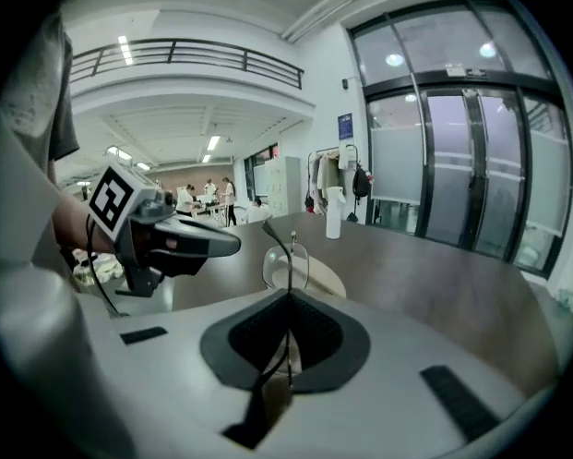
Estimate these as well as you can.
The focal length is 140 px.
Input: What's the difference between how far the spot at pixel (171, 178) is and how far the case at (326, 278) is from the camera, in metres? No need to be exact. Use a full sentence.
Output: From the viewpoint, the spot at pixel (171, 178) is farther than the case at (326, 278) by approximately 4.8 meters.
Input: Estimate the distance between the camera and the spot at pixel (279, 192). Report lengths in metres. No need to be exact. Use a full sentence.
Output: Measured from the camera, the spot at pixel (279, 192) is 3.4 meters away.
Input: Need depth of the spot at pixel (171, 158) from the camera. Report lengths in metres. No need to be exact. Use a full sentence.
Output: The camera sees the spot at pixel (171, 158) at a depth of 4.5 meters.
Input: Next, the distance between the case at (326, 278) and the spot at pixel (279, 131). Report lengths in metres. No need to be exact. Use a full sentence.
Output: The distance of the case at (326, 278) from the spot at pixel (279, 131) is about 4.3 meters.
